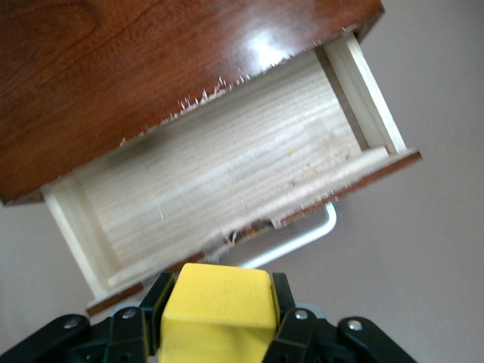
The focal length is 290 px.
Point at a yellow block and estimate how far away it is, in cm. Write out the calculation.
Pixel: (219, 315)
Edge pixels: (163, 313), (274, 313)
Span in the image = 274 - 163 = 111 px
Physical span: about 4.7 cm
Depth = focal length * physical span / span in the image = 290 * 4.7 / 111 = 12.3 cm
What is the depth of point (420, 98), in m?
0.436
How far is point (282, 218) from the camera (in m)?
0.256
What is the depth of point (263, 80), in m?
0.312
